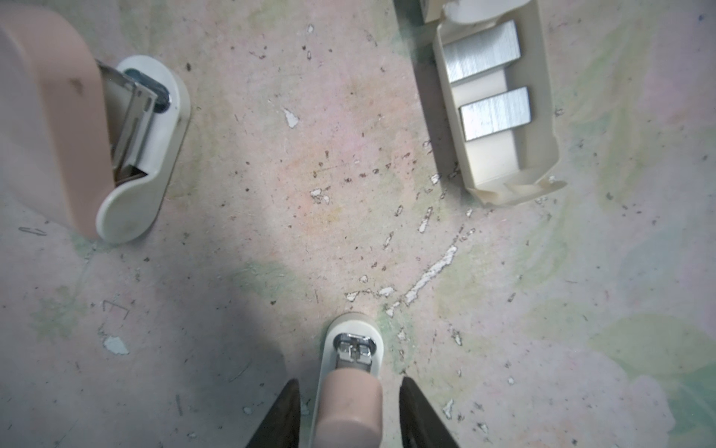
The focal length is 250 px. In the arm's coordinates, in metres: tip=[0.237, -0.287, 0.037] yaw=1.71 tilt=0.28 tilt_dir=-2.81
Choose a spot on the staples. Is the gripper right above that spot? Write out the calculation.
Staples: at (482, 50)
Going straight down, the gripper lands at: (346, 389)
Error right in the picture: about 0.049 m
Error up in the picture: about 0.114 m
Picture right, in the arm's axes = (cos(yaw), sin(yaw)) = (cos(1.71), sin(1.71)) = (-0.139, 0.990)
Picture up, in the arm's axes = (-sin(yaw), cos(yaw)) = (-0.990, -0.139)
Move = error right * picture right + error up * picture up = 0.049 * (-0.139, 0.990) + 0.114 * (-0.990, -0.139) = (-0.120, 0.033) m
Target = tip + move = (0.237, -0.287) + (-0.120, 0.033) = (0.117, -0.254) m
Length of the move = sqrt((-0.120)^2 + 0.033^2) = 0.124 m
Lined up (within 0.02 m)? 0.124 >= 0.02, so no
